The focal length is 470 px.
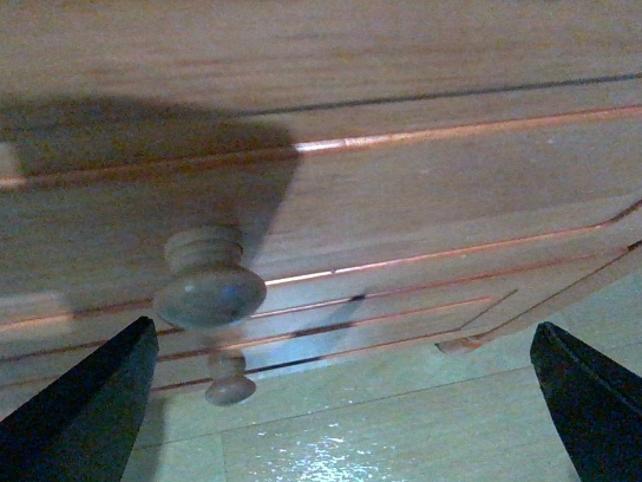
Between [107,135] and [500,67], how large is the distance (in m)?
0.056

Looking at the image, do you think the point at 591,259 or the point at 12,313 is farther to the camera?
the point at 591,259

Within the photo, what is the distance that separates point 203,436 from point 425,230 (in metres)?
0.328

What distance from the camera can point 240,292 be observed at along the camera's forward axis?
8.3cm

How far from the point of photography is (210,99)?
61 mm

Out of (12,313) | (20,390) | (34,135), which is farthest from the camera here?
(20,390)

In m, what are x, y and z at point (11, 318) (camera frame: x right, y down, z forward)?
(-0.072, 0.018, 0.106)

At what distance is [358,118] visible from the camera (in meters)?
0.070

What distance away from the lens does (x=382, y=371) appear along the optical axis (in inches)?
16.28

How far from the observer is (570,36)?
67 mm

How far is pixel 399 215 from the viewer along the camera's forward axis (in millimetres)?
98

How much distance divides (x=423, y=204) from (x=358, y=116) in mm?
32

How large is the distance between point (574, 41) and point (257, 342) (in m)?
0.144

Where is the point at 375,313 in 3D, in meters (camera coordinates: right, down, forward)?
(0.020, 0.027, 0.177)

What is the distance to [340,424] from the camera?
0.393m

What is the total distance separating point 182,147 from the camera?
0.066m

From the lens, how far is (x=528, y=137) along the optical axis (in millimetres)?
84

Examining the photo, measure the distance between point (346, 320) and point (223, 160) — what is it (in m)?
0.118

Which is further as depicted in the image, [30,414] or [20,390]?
[20,390]

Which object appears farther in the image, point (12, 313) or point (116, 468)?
point (12, 313)

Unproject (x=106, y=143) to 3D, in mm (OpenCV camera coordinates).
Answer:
(-29, -13, 62)

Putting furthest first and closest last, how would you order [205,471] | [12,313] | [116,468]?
1. [205,471]
2. [12,313]
3. [116,468]
